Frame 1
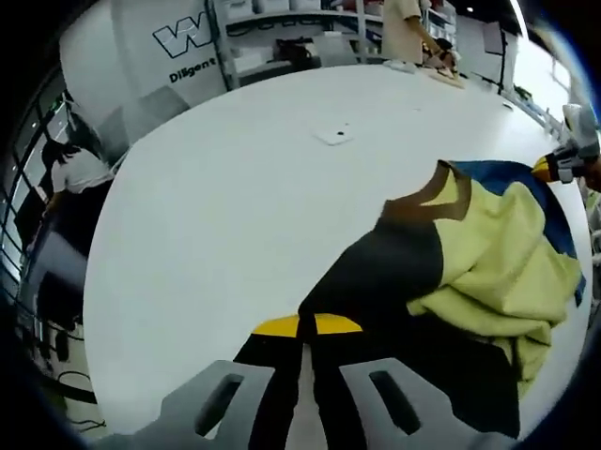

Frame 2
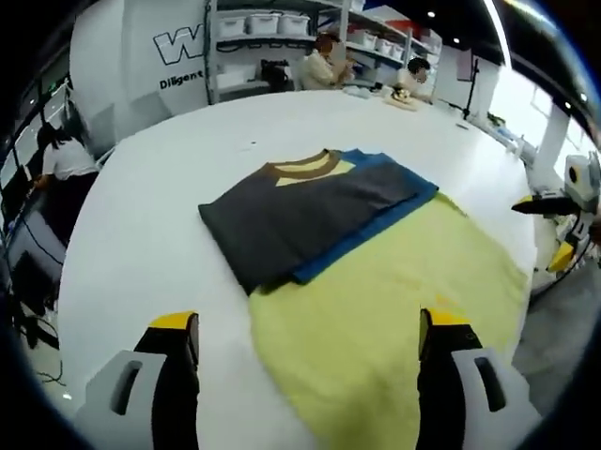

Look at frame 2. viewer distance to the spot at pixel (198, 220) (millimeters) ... 235
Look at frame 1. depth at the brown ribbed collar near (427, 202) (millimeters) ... 155
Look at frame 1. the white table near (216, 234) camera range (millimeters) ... 183
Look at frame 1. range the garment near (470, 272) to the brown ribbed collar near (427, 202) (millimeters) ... 76
